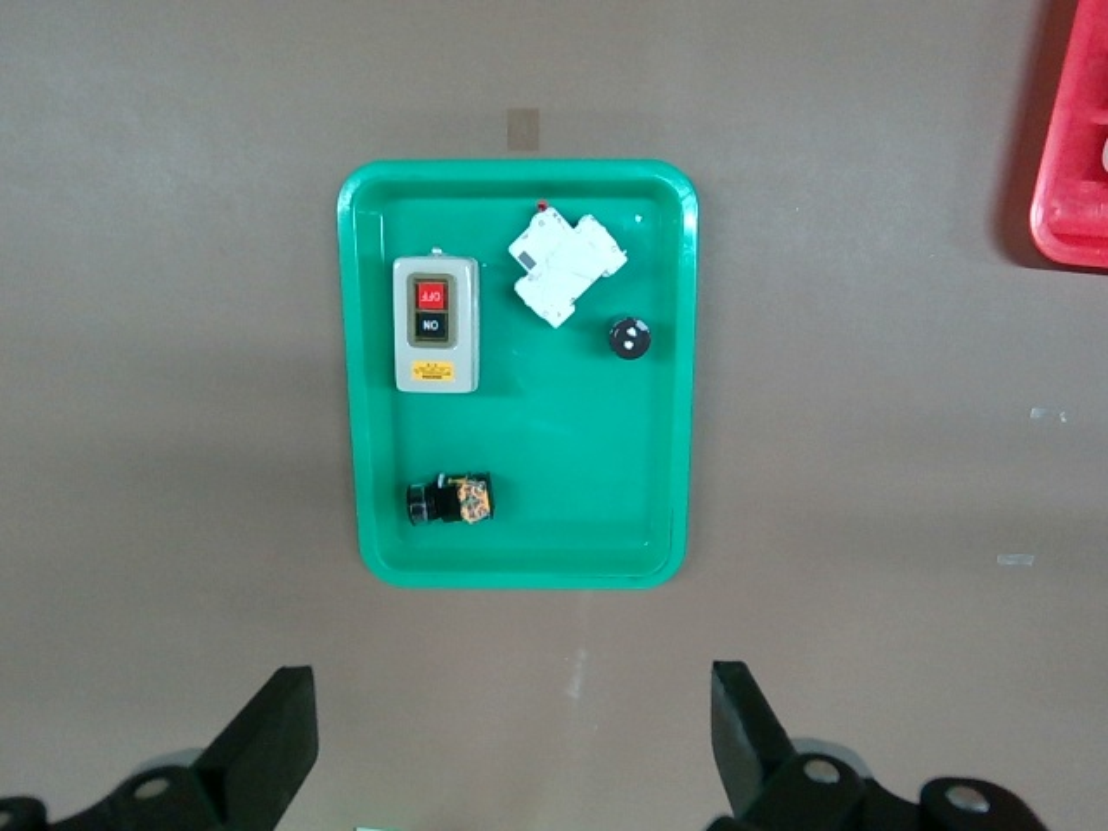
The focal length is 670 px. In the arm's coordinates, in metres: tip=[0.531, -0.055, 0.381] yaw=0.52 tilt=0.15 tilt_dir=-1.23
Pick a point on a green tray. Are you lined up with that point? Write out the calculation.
Green tray: at (373, 347)
Spot straight below the gripper: (558, 390)
Gap right in the image ≈ -0.139 m
Gap up in the image ≈ 0.039 m
Image right, in the arm's axes = (cos(yaw), sin(yaw)) = (cos(0.52), sin(0.52)) = (0.868, 0.497)
Image up, in the arm's axes = (-sin(yaw), cos(yaw)) = (-0.497, 0.868)
Move = gap right × image right + gap up × image up = -0.139 × (0.868, 0.497) + 0.039 × (-0.497, 0.868) = (-0.140, -0.035) m
Goal = tip + move = (0.531, -0.055) + (-0.140, -0.035) = (0.391, -0.090) m
Length of the move = √((-0.140)² + (-0.035)²) = 0.144 m
Lined up (within 0.02 m)? 0.144 ≥ 0.02, so no
